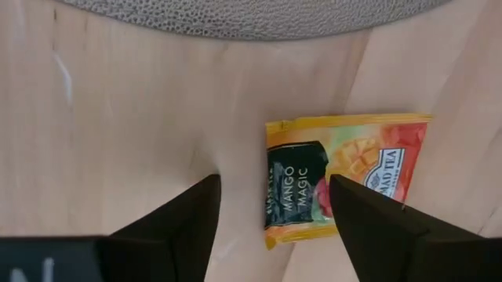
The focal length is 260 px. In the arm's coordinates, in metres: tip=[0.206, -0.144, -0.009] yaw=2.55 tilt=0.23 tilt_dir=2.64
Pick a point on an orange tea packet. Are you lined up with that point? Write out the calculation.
Orange tea packet: at (358, 153)
Going straight down, the gripper lands at: (276, 186)
Offset right in the picture ≈ 0.038 m
Offset up in the picture ≈ 0.012 m
Picture right, in the arm's axes = (cos(yaw), sin(yaw)) = (cos(2.55), sin(2.55)) = (-0.830, 0.558)
Picture up, in the arm's axes = (-sin(yaw), cos(yaw)) = (-0.558, -0.830)
Move = offset right · picture right + offset up · picture up = 0.038 · (-0.830, 0.558) + 0.012 · (-0.558, -0.830) = (-0.038, 0.011) m
New position = tip + move = (0.206, -0.144) + (-0.038, 0.011) = (0.168, -0.133) m
Length of the move = √((-0.038)² + 0.011²) = 0.040 m
Lined up (within 0.02 m)? 0.040 ≥ 0.02, so no
